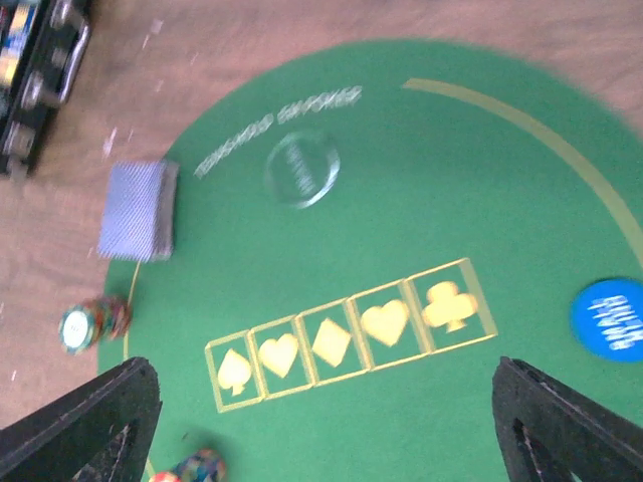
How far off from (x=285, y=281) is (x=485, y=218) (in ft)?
0.519

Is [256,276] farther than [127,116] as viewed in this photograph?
No

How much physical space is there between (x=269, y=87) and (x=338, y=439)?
296 mm

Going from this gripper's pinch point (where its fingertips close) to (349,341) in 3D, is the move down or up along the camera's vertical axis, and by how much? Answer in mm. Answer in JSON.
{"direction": "down", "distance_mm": 41}

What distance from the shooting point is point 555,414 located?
0.069 m

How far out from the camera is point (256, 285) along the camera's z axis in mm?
328

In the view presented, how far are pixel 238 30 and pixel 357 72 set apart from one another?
0.448ft

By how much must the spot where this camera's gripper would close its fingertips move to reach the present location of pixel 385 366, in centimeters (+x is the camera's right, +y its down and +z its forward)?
(4.6, 5.6, 18.7)

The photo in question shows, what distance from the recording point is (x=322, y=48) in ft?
1.105

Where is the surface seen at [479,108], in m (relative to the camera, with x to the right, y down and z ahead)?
(0.116, -0.095, 0.281)

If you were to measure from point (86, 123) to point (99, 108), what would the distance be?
0.023m

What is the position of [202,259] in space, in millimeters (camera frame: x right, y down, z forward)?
(-105, 17, 352)

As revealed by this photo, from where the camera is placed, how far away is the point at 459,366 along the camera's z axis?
265 millimetres

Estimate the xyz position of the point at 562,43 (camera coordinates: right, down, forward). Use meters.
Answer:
(0.168, -0.137, 0.269)

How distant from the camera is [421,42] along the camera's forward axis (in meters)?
0.304

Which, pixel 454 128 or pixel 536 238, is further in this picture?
pixel 454 128

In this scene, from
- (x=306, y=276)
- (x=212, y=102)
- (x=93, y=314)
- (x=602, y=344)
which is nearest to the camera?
(x=602, y=344)

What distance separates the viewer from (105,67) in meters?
0.436

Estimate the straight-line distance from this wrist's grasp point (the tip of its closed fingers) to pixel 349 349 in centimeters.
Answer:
20.5

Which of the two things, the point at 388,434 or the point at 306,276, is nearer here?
the point at 388,434

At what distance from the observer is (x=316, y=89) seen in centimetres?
33.2

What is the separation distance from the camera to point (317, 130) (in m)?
0.326

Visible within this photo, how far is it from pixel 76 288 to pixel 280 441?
26.8 centimetres

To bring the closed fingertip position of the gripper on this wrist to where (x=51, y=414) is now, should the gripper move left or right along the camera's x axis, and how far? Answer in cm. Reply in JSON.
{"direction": "left", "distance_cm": 4.7}

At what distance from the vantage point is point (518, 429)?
82 millimetres

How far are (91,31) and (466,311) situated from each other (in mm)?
504

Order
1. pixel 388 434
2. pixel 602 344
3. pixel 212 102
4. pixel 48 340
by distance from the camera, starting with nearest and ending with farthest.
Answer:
pixel 602 344, pixel 388 434, pixel 212 102, pixel 48 340
